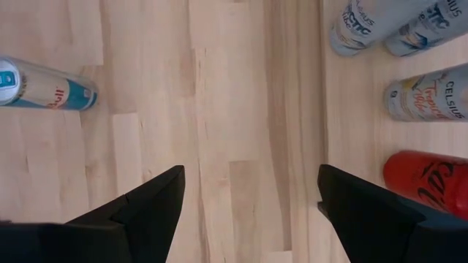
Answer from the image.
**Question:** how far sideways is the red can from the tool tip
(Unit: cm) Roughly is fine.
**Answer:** Right by 20 centimeters

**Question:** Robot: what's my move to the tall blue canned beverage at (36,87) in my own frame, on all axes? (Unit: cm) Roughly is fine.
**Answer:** Left by 22 centimeters, up by 1 centimeter and forward by 16 centimeters

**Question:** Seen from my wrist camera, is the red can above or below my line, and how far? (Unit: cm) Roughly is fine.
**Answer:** Down by 8 centimeters

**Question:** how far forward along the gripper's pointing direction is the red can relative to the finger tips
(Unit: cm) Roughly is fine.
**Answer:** 12 centimeters

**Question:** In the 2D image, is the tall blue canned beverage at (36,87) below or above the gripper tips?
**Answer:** Above

